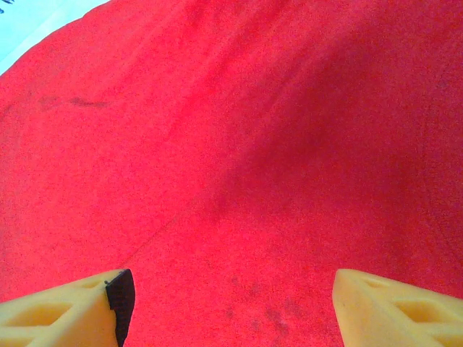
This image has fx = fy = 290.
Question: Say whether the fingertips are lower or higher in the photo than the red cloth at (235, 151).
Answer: Lower.

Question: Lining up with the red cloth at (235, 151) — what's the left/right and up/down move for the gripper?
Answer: 0.2 cm to the right, 1.0 cm up.

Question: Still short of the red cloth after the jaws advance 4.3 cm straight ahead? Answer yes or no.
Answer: Yes.

